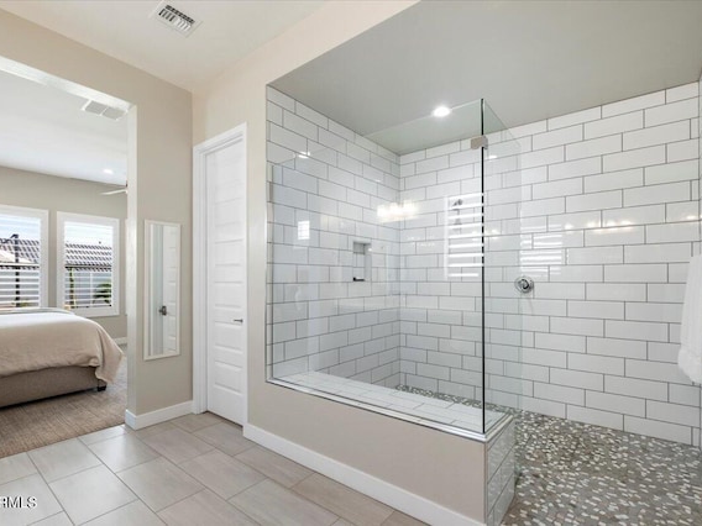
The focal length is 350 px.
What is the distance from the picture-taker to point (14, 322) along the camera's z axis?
128 inches

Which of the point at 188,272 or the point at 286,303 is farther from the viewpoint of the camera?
the point at 188,272

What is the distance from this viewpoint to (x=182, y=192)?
2962 millimetres

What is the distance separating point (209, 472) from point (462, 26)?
284 cm

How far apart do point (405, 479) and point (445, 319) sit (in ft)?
4.26

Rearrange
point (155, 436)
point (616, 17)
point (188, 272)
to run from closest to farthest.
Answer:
point (616, 17) < point (155, 436) < point (188, 272)

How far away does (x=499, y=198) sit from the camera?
246cm

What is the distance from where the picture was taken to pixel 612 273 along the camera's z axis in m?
2.52

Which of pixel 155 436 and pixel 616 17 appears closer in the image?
pixel 616 17

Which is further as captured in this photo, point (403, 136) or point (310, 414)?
point (403, 136)

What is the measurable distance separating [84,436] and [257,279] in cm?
171

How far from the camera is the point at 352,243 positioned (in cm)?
286

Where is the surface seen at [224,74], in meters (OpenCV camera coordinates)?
(-1.01, -1.50, 2.77)

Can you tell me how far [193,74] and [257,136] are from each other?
0.89 m

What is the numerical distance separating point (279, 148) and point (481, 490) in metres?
2.32

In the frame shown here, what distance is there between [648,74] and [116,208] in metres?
6.98

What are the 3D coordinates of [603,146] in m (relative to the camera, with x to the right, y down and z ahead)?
(1.81, -0.84, 2.57)

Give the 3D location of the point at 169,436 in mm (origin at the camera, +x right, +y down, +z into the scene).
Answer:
(-1309, 1251, 2508)

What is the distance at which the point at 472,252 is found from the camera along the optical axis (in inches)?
102

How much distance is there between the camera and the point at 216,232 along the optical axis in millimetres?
2961

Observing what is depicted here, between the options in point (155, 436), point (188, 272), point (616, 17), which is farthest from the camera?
point (188, 272)

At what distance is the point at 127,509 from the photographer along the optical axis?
5.66ft

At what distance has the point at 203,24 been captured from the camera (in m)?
2.21
